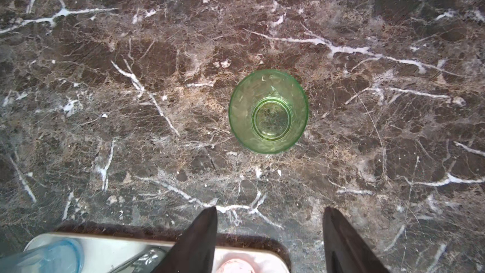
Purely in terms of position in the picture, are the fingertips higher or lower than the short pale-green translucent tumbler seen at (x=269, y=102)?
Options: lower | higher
lower
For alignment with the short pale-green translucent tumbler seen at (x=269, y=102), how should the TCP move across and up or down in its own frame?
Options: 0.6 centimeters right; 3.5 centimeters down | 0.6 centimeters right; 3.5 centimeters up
0.6 centimeters right; 3.5 centimeters down
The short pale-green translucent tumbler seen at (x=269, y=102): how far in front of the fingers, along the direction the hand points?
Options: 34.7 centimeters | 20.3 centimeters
20.3 centimeters
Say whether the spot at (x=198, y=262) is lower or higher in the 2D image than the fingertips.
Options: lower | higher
lower
